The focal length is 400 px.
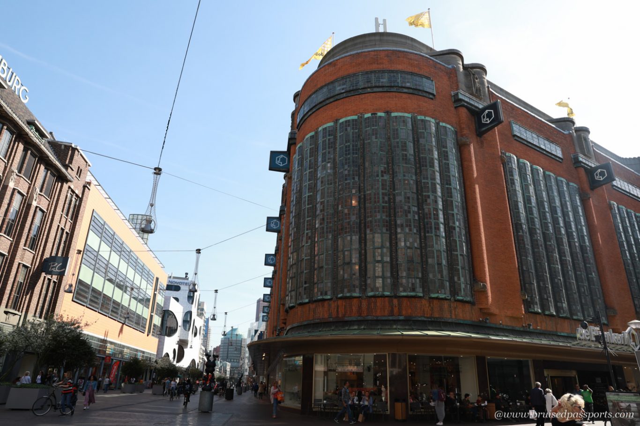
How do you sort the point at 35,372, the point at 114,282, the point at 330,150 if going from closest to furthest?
the point at 35,372
the point at 330,150
the point at 114,282

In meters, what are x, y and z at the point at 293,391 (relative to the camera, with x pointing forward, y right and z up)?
(27.66, -1.79, -12.26)

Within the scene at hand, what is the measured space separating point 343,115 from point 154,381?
45.5 meters

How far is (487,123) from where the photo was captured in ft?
108

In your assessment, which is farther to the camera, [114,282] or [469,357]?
[114,282]

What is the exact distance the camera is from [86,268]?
42.7m

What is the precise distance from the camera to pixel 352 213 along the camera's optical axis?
1121 inches

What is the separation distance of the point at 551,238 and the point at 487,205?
311 inches

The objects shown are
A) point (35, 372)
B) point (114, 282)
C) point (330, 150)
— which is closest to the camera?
point (35, 372)

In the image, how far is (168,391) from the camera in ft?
154

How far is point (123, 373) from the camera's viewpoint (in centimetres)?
5053

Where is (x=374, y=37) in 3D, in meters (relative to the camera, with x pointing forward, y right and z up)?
(37.34, 5.07, 16.29)

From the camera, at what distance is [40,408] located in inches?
723

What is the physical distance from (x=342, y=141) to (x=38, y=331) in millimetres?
24572

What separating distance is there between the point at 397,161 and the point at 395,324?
11479 mm

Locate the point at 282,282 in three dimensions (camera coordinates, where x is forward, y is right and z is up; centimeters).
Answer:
(3694, -346, -639)

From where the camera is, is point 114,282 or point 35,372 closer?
point 35,372

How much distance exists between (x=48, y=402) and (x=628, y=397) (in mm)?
23719

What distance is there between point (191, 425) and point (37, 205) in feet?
86.9

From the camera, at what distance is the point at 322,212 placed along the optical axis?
3006cm

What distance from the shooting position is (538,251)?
33000 mm

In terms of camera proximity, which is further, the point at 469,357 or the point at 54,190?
the point at 54,190

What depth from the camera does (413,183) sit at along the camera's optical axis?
28.6 metres
